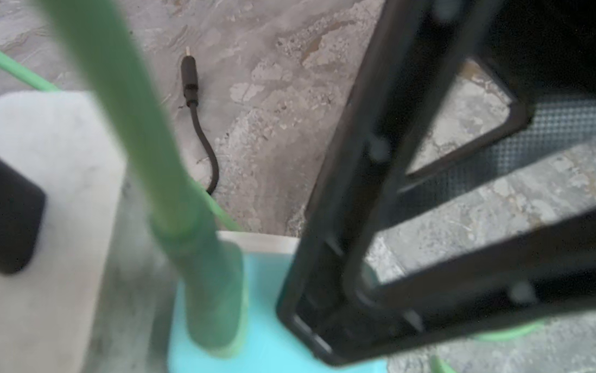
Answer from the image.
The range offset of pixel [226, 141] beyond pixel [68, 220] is 11.5 cm.
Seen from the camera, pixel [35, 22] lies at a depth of 20.6 cm.
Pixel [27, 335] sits 5.1 cm from the camera.
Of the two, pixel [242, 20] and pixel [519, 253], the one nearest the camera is pixel [519, 253].
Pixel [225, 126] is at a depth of 17.9 cm.
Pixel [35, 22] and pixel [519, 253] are 25.1 cm apart.
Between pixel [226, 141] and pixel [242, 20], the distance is 7.3 cm.
